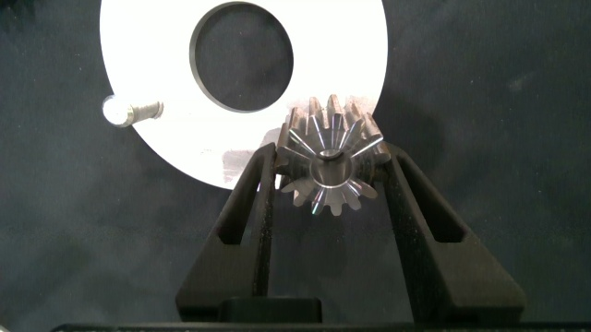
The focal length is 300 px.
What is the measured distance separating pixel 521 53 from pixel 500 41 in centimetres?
1.2

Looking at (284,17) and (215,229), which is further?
(284,17)

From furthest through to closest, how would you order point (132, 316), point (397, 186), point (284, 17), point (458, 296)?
point (132, 316) → point (284, 17) → point (397, 186) → point (458, 296)

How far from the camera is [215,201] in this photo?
0.595 feet

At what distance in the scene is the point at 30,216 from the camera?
0.195 m

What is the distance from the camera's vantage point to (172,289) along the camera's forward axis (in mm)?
208

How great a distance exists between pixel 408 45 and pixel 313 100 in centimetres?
5.3

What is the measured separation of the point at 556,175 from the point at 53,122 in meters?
0.282

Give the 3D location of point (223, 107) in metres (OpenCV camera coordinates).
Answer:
(-0.040, -0.031, 0.155)

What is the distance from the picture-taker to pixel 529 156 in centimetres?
15.7

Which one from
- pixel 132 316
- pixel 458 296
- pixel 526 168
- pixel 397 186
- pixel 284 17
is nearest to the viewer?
pixel 458 296

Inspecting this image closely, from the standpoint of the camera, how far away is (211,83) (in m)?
0.156

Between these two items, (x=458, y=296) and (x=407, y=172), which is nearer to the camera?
(x=458, y=296)

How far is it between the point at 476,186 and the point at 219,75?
5.96 inches

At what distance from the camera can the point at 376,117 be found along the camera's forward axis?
156 millimetres

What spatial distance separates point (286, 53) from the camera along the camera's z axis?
148mm

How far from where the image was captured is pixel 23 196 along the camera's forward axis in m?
0.191

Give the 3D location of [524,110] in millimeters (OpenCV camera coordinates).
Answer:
(113, -28, 150)

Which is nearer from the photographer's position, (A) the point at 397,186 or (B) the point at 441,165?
(A) the point at 397,186

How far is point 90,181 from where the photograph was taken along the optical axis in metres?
0.183

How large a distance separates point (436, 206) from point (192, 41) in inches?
5.19

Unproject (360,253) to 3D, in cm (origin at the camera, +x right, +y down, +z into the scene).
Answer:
(3.8, 5.4, 18.6)

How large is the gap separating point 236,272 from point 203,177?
0.350 ft
